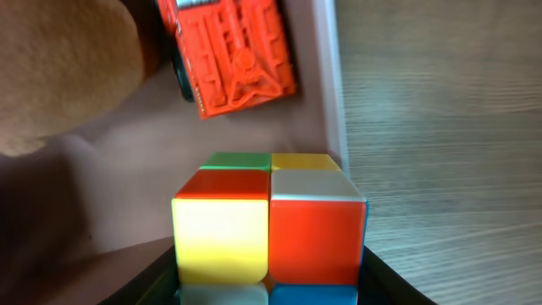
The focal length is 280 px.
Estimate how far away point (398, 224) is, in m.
0.249
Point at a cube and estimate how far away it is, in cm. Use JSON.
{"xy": [318, 203], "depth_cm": 7.4}
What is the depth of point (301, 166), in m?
0.100
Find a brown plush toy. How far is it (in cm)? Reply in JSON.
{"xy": [80, 54], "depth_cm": 10.8}
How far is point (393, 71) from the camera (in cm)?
22.2
